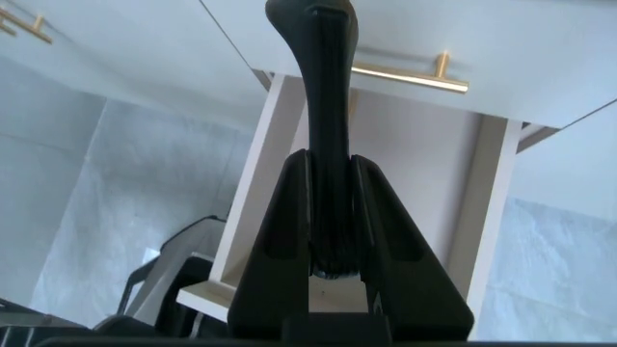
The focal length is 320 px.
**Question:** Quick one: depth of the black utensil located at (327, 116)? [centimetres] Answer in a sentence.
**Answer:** In camera coordinates, the black utensil located at (327, 116) has a depth of 12.3 cm.

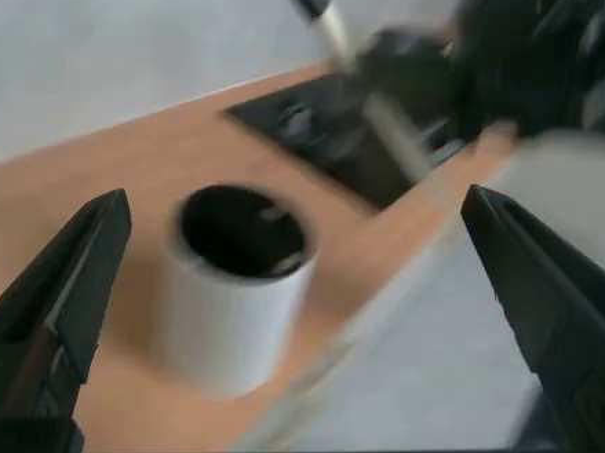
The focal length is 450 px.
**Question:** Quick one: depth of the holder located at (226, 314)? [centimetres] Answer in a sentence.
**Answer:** In camera coordinates, the holder located at (226, 314) has a depth of 42.7 cm.

